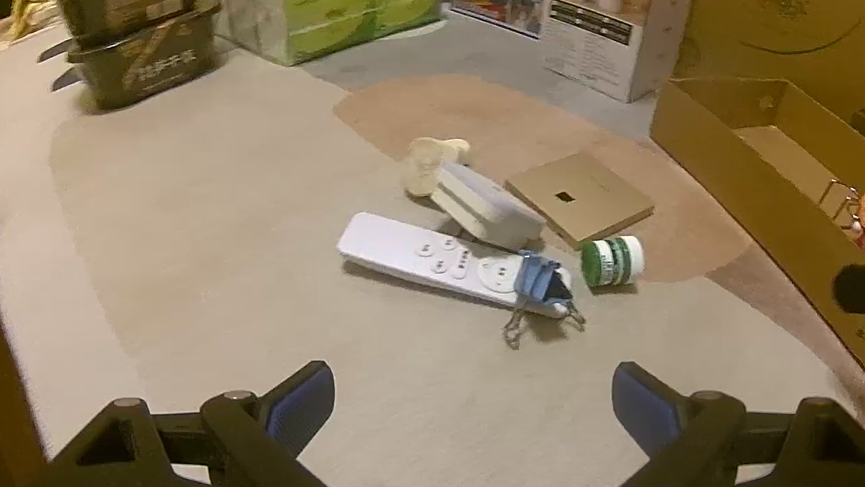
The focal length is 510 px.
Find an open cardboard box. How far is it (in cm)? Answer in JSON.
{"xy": [747, 169], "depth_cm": 36.7}
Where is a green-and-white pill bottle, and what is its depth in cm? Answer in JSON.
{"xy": [612, 260], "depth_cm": 30.7}
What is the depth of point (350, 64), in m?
0.559
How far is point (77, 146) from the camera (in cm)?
41.3
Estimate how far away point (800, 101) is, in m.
0.491
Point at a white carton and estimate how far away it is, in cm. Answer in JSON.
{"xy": [624, 5], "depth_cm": 47.7}
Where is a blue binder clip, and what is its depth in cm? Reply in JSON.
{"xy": [544, 286], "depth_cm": 27.3}
